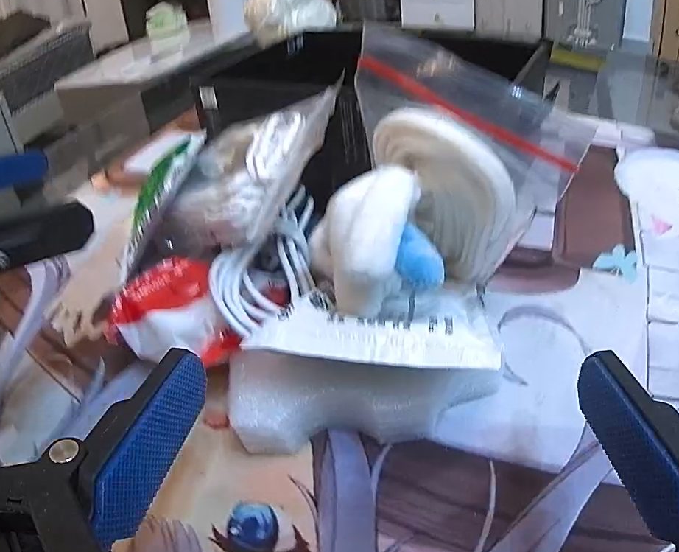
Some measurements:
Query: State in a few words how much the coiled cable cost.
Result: Can't tell from the photo.
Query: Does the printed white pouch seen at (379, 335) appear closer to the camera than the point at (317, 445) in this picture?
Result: Yes
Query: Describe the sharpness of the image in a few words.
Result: Somewhat blurry, with soft details.
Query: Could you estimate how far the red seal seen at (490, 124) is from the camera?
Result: 12.3 centimetres
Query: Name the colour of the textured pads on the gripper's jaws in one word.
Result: Blue
